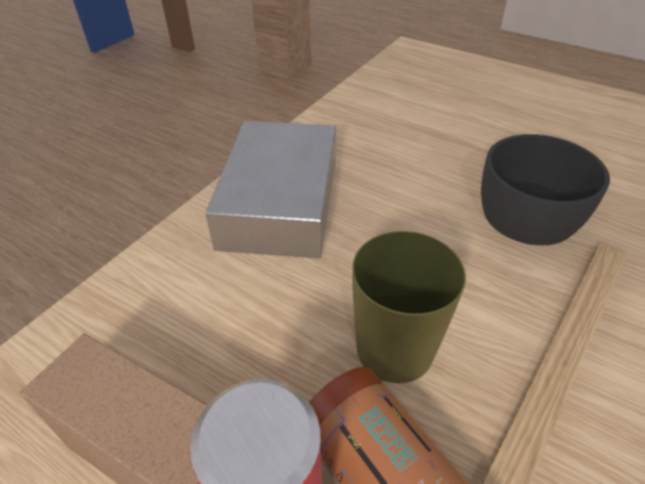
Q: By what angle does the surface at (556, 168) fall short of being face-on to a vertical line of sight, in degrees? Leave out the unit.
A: 82
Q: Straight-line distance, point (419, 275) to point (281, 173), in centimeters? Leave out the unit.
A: 17.2
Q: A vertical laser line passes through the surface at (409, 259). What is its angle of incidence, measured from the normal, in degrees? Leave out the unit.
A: 86
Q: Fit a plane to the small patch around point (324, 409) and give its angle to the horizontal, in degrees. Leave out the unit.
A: 36
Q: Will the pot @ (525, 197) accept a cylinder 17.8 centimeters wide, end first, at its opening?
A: nope
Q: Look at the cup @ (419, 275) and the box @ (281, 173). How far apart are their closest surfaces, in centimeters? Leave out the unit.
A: 7.8
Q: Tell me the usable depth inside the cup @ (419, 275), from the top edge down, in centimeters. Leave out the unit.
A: 8.9
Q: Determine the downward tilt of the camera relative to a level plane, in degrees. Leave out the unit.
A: 45
